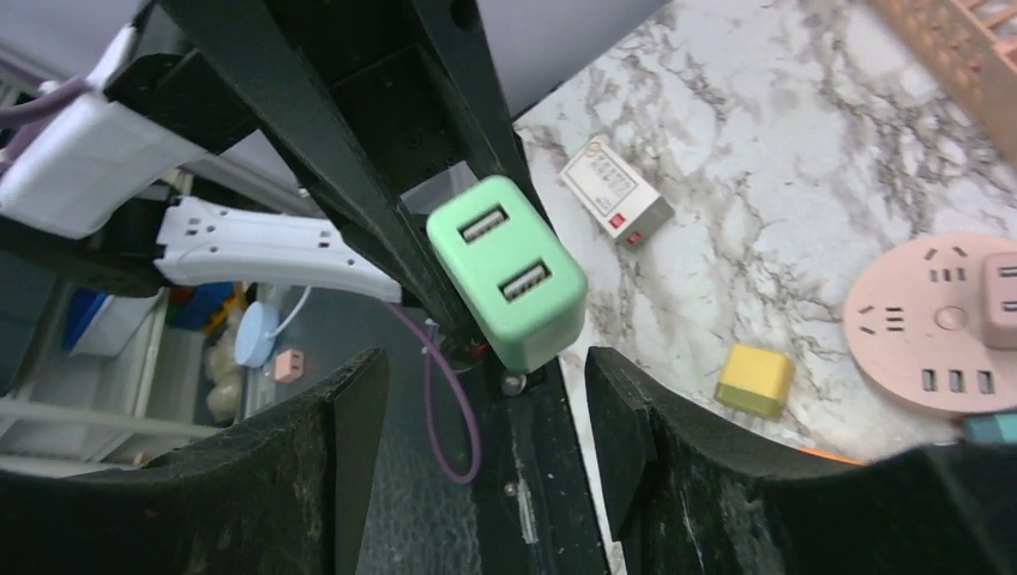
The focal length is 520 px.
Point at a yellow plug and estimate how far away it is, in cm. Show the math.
Position in the image: (757, 371)
Edge pixels: (746, 410), (764, 350)
Size in the image = √((764 - 746)² + (410 - 350)²) = 63 px
Real size ≈ 4.3 cm
Distance = focal length · real size / size in the image = 520 · 4.3 / 63 = 35.5 cm
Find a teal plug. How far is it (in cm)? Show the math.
Position in the image: (517, 276)
Edge pixels: (465, 192), (561, 349)
Size in the image = √((561 - 465)² + (349 - 192)²) = 184 px
Real size ≈ 4.7 cm
Distance = focal length · real size / size in the image = 520 · 4.7 / 184 = 13.3 cm
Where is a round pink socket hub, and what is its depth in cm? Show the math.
Position in the image: (922, 316)
Edge pixels: (930, 236), (930, 409)
Size in the image = 409 - 236 = 173 px
Real size ≈ 10.5 cm
Distance = focal length · real size / size in the image = 520 · 10.5 / 173 = 31.6 cm
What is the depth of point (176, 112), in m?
0.252
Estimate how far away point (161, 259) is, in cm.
40.9
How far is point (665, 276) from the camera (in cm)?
45.6
